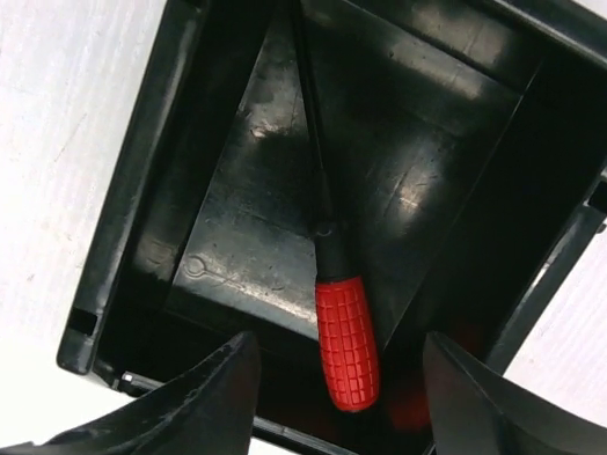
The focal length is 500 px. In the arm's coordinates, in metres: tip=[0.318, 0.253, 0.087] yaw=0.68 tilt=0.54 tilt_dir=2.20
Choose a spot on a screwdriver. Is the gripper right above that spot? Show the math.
Screwdriver: at (348, 344)
Going straight down, the gripper lands at: (340, 291)
Offset right in the picture ≈ 0.003 m
Offset up in the picture ≈ -0.020 m
Picture right, in the arm's axes = (cos(yaw), sin(yaw)) = (cos(0.68), sin(0.68)) = (0.778, 0.629)
Picture up, in the arm's axes = (-sin(yaw), cos(yaw)) = (-0.629, 0.778)
Move = offset right × picture right + offset up × picture up = 0.003 × (0.778, 0.629) + (-0.020) × (-0.629, 0.778) = (0.015, -0.014) m
New position = tip + move = (0.318, 0.253) + (0.015, -0.014) = (0.333, 0.239) m
Length of the move = √(0.015² + (-0.014)²) = 0.021 m
Lined up (within 0.02 m)? 0.021 ≥ 0.02, so no
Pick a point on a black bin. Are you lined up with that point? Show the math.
Black bin: at (498, 103)
Going straight down, the gripper lands at: (340, 291)
Offset right in the picture ≈ 0.062 m
Offset up in the picture ≈ 0.067 m
Picture right, in the arm's axes = (cos(yaw), sin(yaw)) = (cos(0.68), sin(0.68)) = (0.778, 0.629)
Picture up, in the arm's axes = (-sin(yaw), cos(yaw)) = (-0.629, 0.778)
Move = offset right × picture right + offset up × picture up = 0.062 × (0.778, 0.629) + 0.067 × (-0.629, 0.778) = (0.006, 0.091) m
New position = tip + move = (0.318, 0.253) + (0.006, 0.091) = (0.324, 0.344) m
Length of the move = √(0.006² + 0.091²) = 0.091 m
Lined up (within 0.02 m)? 0.091 ≥ 0.02, so no
